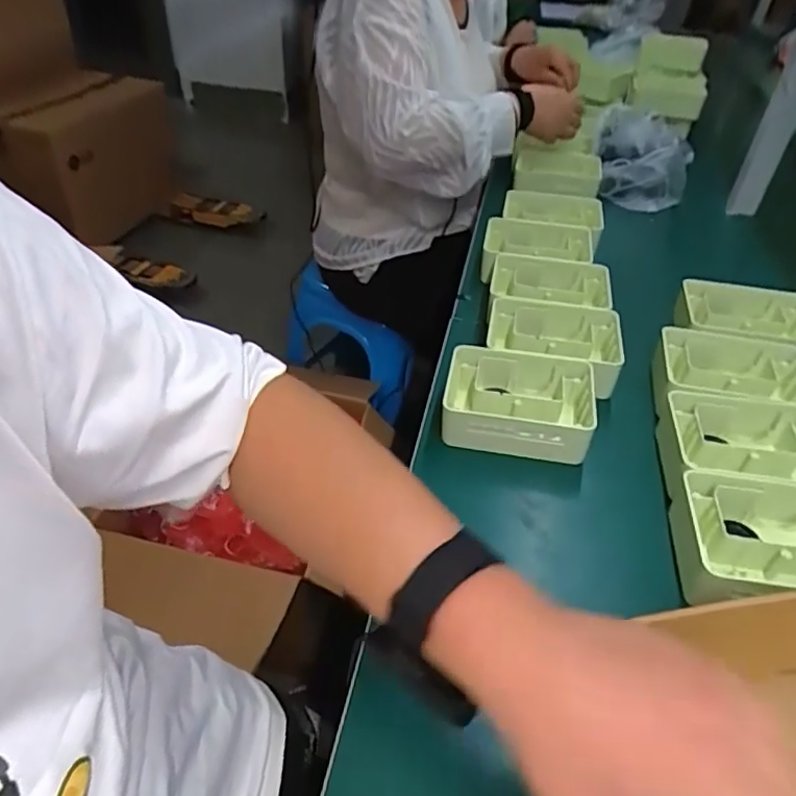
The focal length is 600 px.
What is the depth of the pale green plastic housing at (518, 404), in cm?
60.3
